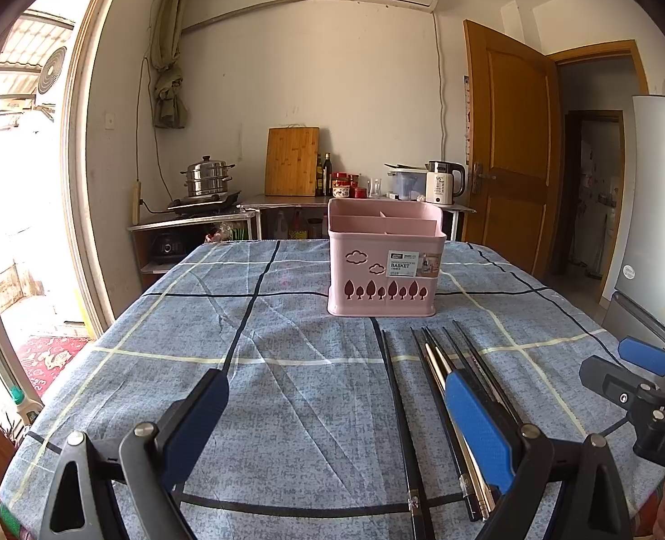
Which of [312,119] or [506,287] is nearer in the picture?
[506,287]

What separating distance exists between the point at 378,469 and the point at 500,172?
168.3 cm

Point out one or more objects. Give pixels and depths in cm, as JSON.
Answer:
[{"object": "pink basket", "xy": [384, 264], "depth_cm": 33.5}, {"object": "chopsticks", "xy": [434, 389], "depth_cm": 22.4}, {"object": "blue checked tablecloth", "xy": [157, 325], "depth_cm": 31.4}]

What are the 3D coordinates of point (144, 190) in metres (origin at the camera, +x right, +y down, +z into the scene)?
(-1.068, -0.479, 1.287)

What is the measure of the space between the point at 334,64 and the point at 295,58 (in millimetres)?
253

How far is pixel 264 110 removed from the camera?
149.7 centimetres

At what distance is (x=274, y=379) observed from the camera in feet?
0.785

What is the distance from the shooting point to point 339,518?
117 mm

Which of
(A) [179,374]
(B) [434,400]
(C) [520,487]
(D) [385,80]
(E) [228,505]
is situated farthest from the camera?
(D) [385,80]

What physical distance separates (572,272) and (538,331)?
347.5 centimetres

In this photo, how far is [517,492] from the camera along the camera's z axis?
3.6 cm

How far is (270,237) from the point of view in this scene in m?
1.600

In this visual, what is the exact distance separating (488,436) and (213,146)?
6.182 ft

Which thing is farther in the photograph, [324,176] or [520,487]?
[324,176]

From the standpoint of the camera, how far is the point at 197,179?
4.245ft

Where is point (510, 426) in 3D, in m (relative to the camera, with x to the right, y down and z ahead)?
(0.053, 0.045, 0.061)

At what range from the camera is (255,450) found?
0.164 m

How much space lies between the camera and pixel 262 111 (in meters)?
1.500
